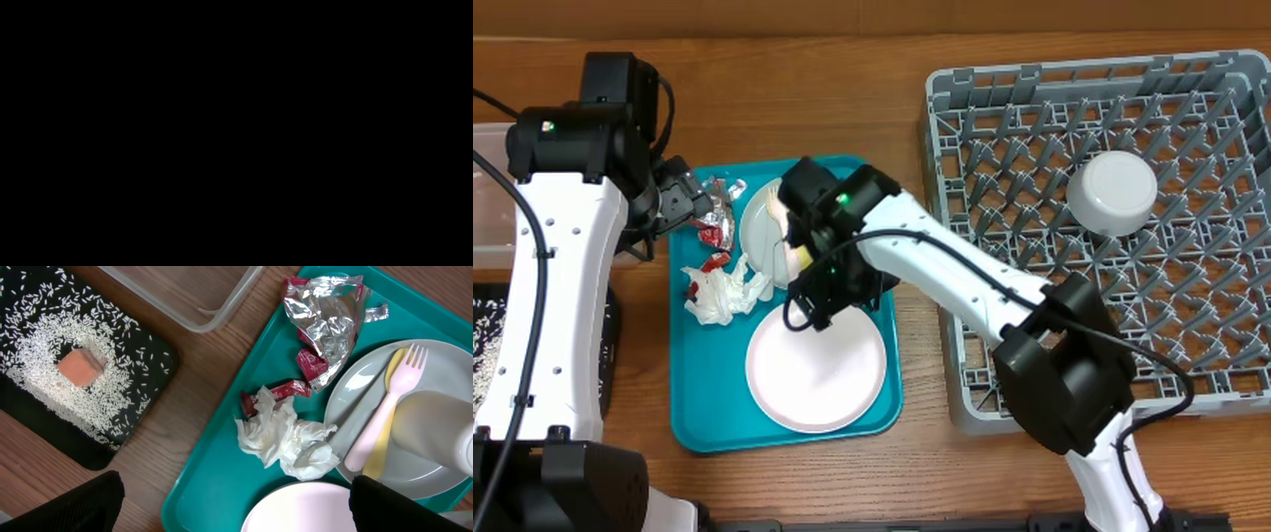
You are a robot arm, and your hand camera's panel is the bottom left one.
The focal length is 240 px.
- how much further does the gripper need to advance to be level with the white cup at (443, 428)
Measure in m.
- 0.113 metres
- Is the robot's tool lined up with the red wrapper at (277, 394), allowing 0.03 metres of error?
- No
- Is the napkin at (284, 436) still farther away than 0.06 metres along the line the tool tip is pointing?
- Yes
- i need the depth for the orange cube at (80, 366)
Measure in m.
- 0.282 metres
- Does aligning the hand with the napkin at (284, 436) involve moving right?
- Yes
- Is the gripper more to the left than the pink fork at (384, 407) is?
- Yes
